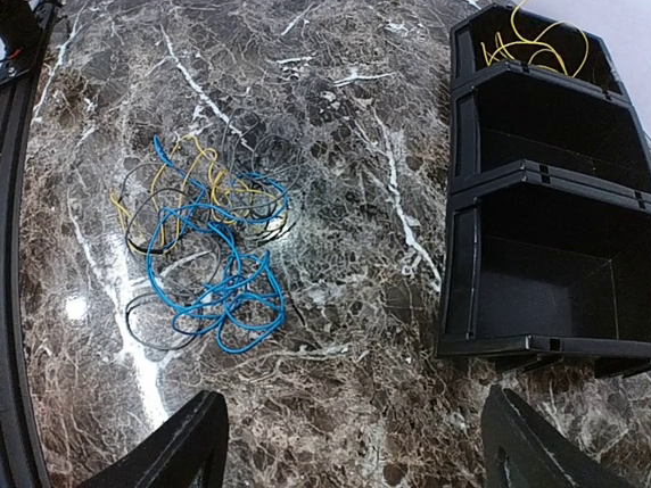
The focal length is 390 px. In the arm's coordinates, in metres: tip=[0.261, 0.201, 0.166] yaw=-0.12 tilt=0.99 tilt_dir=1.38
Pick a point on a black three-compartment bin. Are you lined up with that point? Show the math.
Black three-compartment bin: at (562, 263)
Where the gripper would land, going straight down: (329, 421)
Error right in the picture: about 0.192 m
Error up in the picture: about 0.113 m
Picture right, in the arm's axes = (cos(yaw), sin(yaw)) = (cos(-0.12), sin(-0.12)) = (0.993, -0.120)
Picture up, in the arm's axes = (-sin(yaw), cos(yaw)) = (0.120, 0.993)
Move = error right * picture right + error up * picture up = 0.192 * (0.993, -0.120) + 0.113 * (0.120, 0.993) = (0.204, 0.089) m
New position = tip + move = (0.261, 0.201) + (0.204, 0.089) = (0.465, 0.290) m
Length of the move = sqrt(0.204^2 + 0.089^2) = 0.223 m
Lined up (within 0.02 m)? 0.223 >= 0.02, so no
